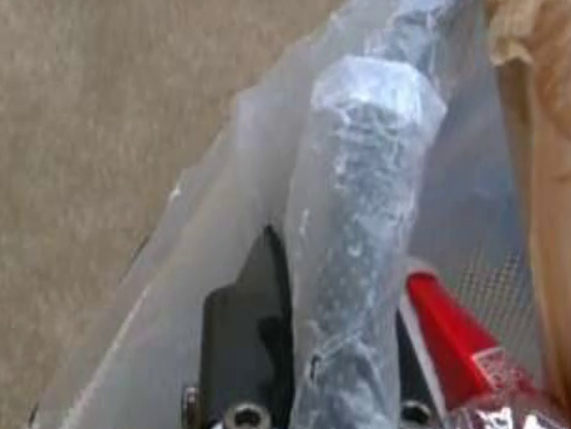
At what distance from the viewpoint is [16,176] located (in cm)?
51.1

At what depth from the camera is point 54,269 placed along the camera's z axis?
477 mm

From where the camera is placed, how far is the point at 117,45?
1.985ft

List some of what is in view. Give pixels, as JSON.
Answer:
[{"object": "brown wooden stick", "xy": [555, 140]}]

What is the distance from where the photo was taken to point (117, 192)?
1.714ft

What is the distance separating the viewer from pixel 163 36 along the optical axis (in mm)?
622

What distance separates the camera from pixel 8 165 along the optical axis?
0.52m

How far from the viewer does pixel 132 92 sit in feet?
1.90

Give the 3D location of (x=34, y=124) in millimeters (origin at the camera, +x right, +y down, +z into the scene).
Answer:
(-226, -61, 541)

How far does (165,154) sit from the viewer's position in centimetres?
55.3
